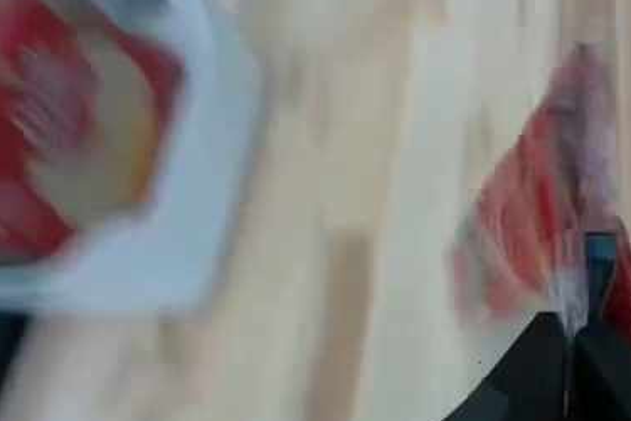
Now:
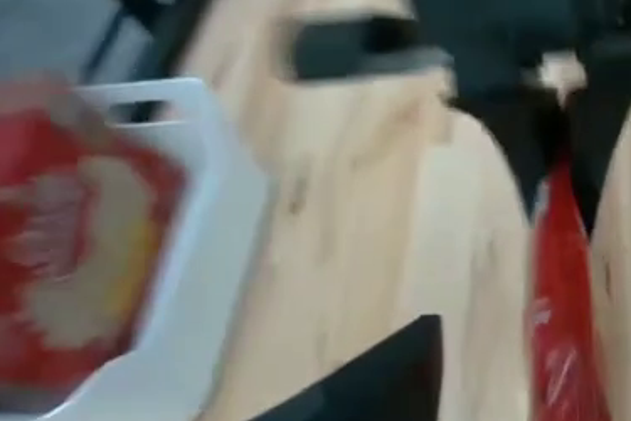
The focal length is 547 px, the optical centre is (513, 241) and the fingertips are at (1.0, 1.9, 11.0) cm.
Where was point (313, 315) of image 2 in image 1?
[311, 189]
